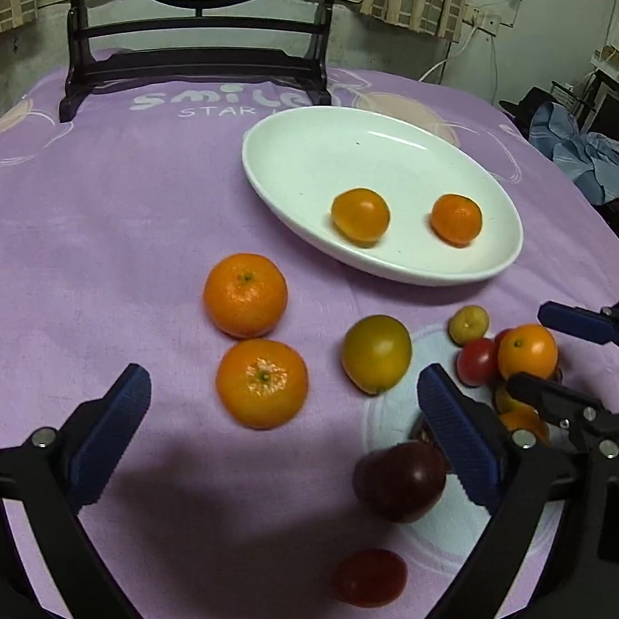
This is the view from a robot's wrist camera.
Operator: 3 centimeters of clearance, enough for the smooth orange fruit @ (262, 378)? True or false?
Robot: false
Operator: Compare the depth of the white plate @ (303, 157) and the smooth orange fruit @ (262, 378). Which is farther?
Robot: Measured from the camera, the farther of the white plate @ (303, 157) and the smooth orange fruit @ (262, 378) is the white plate.
